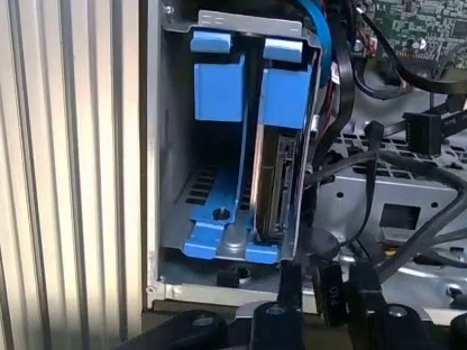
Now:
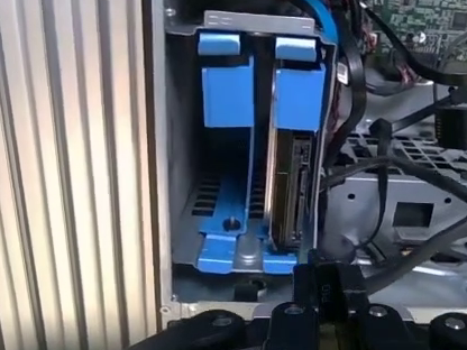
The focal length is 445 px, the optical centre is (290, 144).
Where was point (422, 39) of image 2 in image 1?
[422, 46]
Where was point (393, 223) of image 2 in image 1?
[380, 224]
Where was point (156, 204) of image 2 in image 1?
[146, 189]
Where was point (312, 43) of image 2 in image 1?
[299, 45]
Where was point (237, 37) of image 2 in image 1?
[228, 36]
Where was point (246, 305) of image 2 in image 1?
[228, 290]
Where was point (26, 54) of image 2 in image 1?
[42, 41]
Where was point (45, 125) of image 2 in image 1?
[57, 109]
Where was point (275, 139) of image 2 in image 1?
[262, 135]
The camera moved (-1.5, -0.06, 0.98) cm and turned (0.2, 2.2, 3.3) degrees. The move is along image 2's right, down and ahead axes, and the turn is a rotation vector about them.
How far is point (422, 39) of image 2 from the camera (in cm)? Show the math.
Match in image 1: (422, 46)
Lens distortion: small
With the camera's turn undone = (422, 46) rotated by (-0.2, -2.2, -3.3) degrees = (398, 42)
Parallax in x = 398 − 422 = -24 px
Pixels from centre = 398 − 290 = 108 px
Depth = (focal length × move right − pixels from centre × move ahead) ÷ parallax = (445 × (-1.5) − 108 × 0.98) ÷ (-24) = (-667.5 − 105.84) ÷ (-24) = -773.34 ÷ (-24) = 32.2 cm
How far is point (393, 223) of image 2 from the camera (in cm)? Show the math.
Match in image 1: (380, 224)
Lens distortion: small
With the camera's turn undone = (380, 224) rotated by (-0.2, -2.2, -3.3) degrees = (367, 220)
Parallax in x = 367 − 393 = -26 px
Pixels from centre = 367 − 290 = 77 px
Depth = (focal length × move right − pixels from centre × move ahead) ÷ parallax = (445 × (-1.5) − 77 × 0.98) ÷ (-26) = (-667.5 − 75.46) ÷ (-26) = -742.96 ÷ (-26) = 28.6 cm
